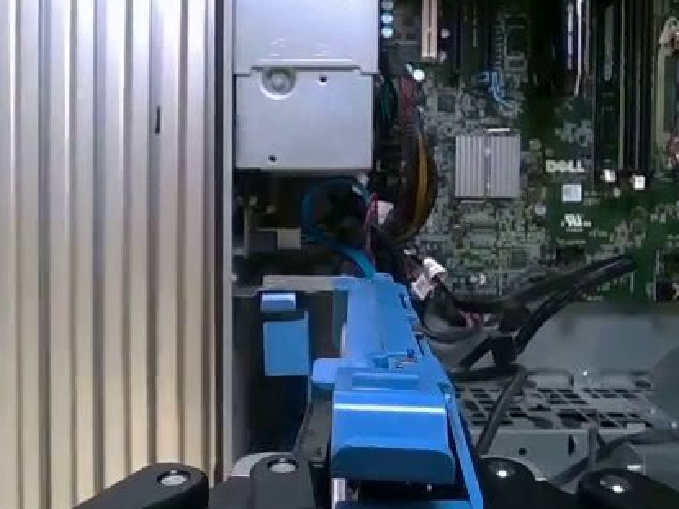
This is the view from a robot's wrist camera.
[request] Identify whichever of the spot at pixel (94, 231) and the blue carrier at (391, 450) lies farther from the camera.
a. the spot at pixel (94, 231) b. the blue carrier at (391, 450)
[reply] a. the spot at pixel (94, 231)
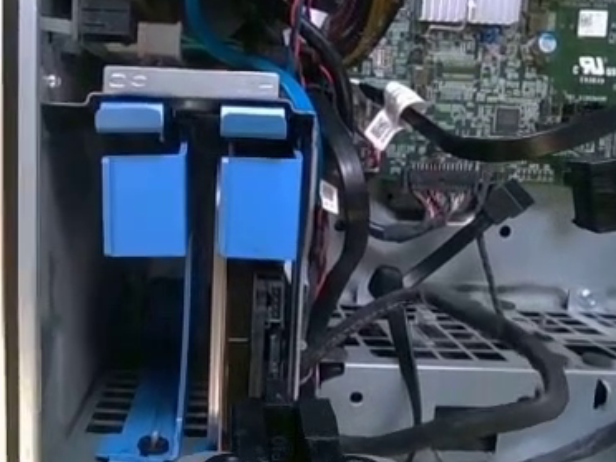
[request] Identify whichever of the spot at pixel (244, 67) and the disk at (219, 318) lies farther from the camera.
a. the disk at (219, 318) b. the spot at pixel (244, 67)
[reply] b. the spot at pixel (244, 67)
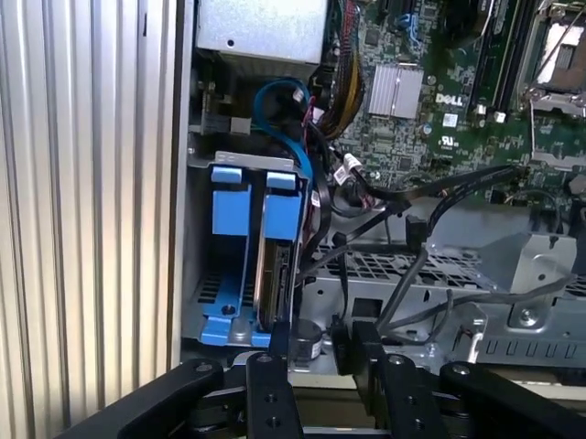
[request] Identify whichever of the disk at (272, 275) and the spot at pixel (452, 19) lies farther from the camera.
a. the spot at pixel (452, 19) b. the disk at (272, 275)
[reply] a. the spot at pixel (452, 19)
